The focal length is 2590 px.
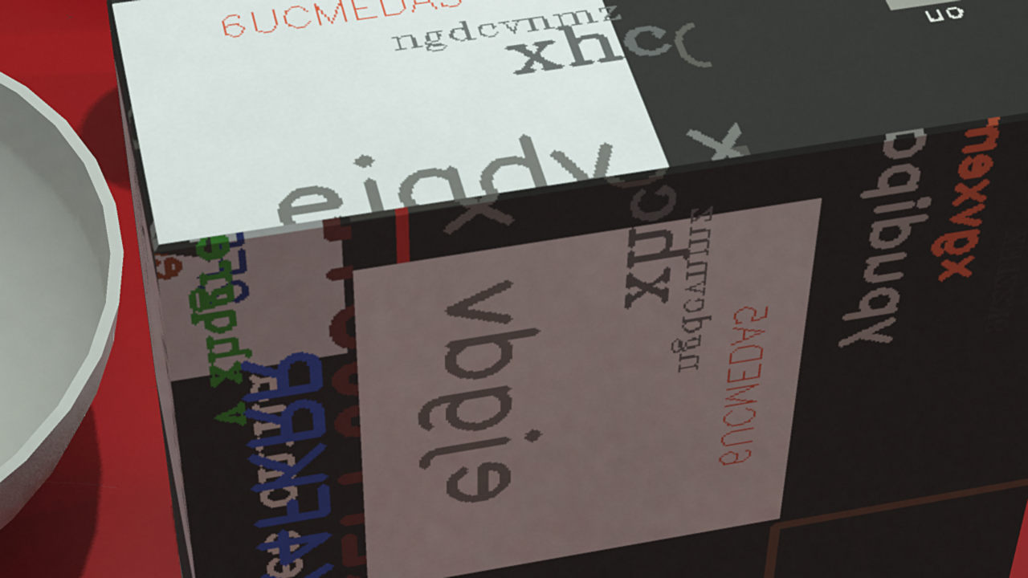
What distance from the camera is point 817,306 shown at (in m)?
0.427

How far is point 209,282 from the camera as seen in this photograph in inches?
15.40

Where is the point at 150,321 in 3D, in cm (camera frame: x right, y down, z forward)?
(-6.5, 0.6, 46.4)

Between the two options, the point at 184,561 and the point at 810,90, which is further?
the point at 184,561

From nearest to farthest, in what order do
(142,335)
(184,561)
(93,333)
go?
(184,561) < (93,333) < (142,335)

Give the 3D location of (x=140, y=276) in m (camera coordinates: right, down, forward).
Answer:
(-0.097, -0.003, 0.675)

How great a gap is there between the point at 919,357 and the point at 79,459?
0.259m

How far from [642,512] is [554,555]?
18 millimetres

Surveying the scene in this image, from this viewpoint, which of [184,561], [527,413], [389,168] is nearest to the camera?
[389,168]

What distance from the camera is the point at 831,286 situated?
425 millimetres

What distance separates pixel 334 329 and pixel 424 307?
1.5 cm

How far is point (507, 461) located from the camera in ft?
1.434

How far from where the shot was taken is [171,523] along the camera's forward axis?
617 millimetres

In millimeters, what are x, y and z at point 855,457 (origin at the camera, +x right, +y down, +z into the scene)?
(61, 30, 458)

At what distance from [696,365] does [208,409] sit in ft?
0.268

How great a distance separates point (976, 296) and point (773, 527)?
61 millimetres

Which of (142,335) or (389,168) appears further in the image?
(142,335)

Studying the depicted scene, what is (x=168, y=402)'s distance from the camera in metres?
0.435

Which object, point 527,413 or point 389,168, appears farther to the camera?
point 527,413

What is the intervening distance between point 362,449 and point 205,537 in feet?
0.103

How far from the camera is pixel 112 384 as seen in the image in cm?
64.9

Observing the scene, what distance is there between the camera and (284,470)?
16.75 inches

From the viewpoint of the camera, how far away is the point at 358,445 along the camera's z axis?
425 millimetres
